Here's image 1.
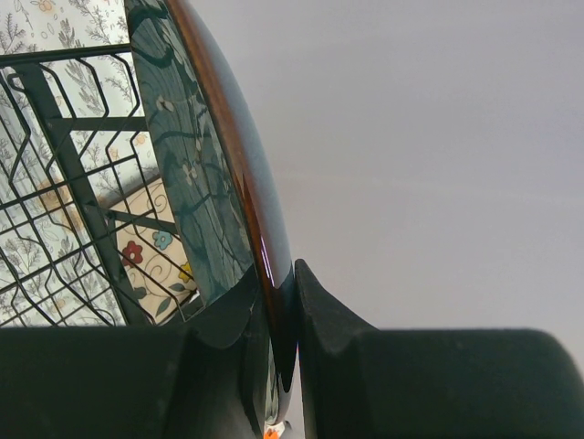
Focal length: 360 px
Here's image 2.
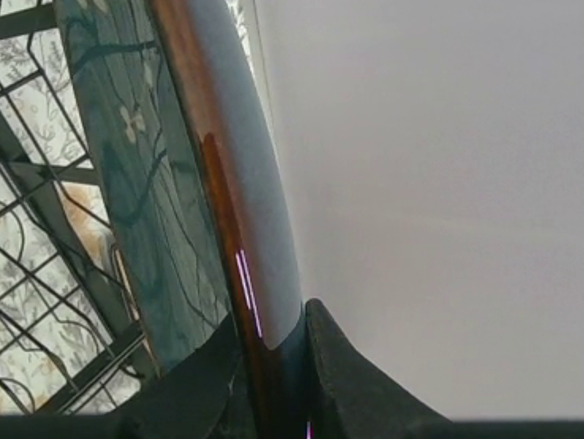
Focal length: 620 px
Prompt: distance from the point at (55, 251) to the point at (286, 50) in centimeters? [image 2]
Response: It's about 33.0 centimeters.

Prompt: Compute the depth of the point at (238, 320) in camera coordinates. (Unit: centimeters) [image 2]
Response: It's roughly 11.2 centimeters from the lens.

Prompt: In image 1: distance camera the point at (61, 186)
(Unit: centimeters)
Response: Close to 42.7 centimeters.

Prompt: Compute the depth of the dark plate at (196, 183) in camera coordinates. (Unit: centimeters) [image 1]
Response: The dark plate at (196, 183) sits about 18.1 centimeters away.

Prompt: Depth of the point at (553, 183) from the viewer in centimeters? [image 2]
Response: Roughly 53.3 centimeters from the viewpoint.

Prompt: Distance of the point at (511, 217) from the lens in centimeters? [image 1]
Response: Looks like 43.1 centimeters.

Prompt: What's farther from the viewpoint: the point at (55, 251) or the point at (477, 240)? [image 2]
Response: That would be the point at (477, 240).

